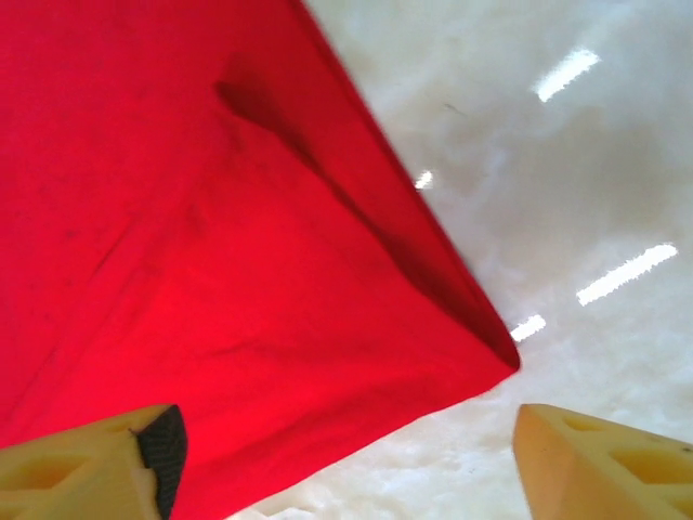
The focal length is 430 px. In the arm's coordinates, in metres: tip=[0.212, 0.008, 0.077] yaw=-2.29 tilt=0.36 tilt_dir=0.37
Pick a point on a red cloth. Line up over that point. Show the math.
Red cloth: pixel (234, 259)
Going straight down, the gripper lands at: (406, 313)
Gap right in the picture ≈ -0.068 m
Gap up in the picture ≈ 0.014 m
Picture right, in the arm's axes = (cos(yaw), sin(yaw)) = (cos(-2.29), sin(-2.29)) = (-0.659, -0.752)
Picture up, in the arm's axes = (-sin(yaw), cos(yaw)) = (0.752, -0.659)
Move = gap right × picture right + gap up × picture up = -0.068 × (-0.659, -0.752) + 0.014 × (0.752, -0.659) = (0.055, 0.042) m
Target = tip + move = (0.212, 0.008) + (0.055, 0.042) = (0.267, 0.050) m
Length of the move = √(0.055² + 0.042²) = 0.069 m
Lined up to begin with (within 0.02 m)? 0.069 ≥ 0.02, so no
